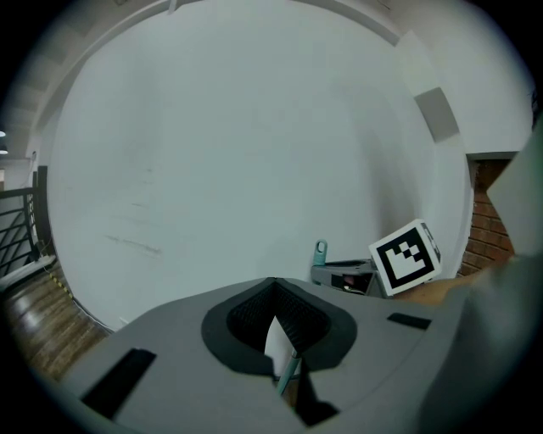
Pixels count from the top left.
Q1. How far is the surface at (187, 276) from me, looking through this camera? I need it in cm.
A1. Maybe 28.5cm.

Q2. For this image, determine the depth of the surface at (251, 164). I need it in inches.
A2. The depth is 10.0in.

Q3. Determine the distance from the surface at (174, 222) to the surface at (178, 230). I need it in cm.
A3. The distance is about 2.3cm.

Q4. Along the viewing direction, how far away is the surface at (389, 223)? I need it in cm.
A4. 31.0cm from the camera.

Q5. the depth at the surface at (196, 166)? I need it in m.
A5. Depth: 0.244m.

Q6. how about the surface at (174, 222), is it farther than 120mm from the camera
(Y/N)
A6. Y.

